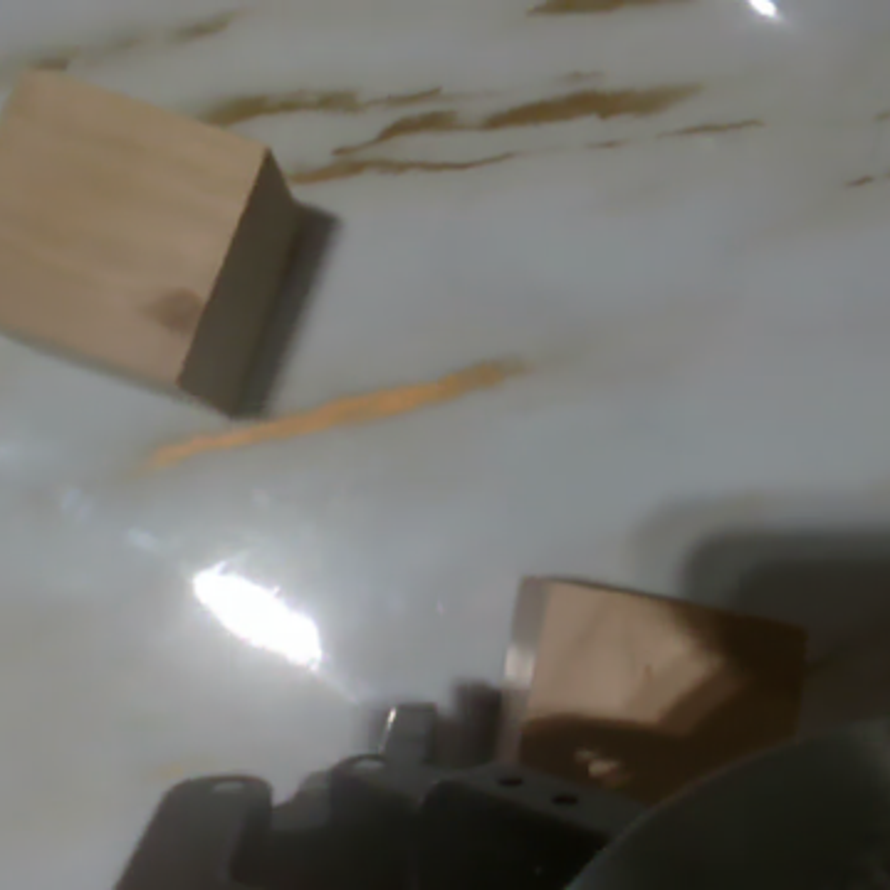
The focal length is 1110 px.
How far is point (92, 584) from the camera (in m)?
0.247
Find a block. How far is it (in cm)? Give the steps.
Location: (124, 231)
Opposite edges: (79, 356), (167, 112)
Apparent size = √((167 − 79)² + (356 − 112)²) = 259 px
Physical size ≈ 4.9 cm
Distance = focal length × physical size ÷ apparent size = 1110 × 4.9 ÷ 259 = 21.0 cm
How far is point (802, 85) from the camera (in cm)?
26.5
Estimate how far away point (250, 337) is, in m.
0.247
